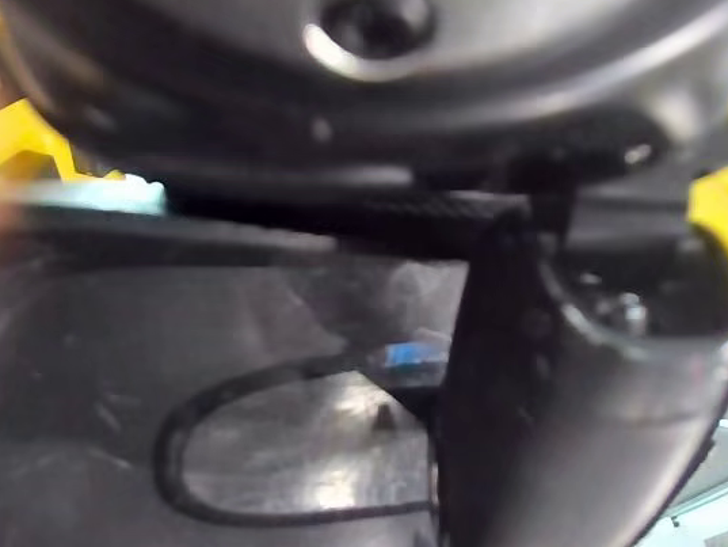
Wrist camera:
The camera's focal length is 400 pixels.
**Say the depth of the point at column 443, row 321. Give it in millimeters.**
It's about 96 mm away.

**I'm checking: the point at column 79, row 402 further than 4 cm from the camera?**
Yes.

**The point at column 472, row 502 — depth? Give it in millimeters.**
That's 70 mm.

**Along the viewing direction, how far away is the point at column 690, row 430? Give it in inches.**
Depth: 2.1 in.

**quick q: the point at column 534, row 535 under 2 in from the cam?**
No.

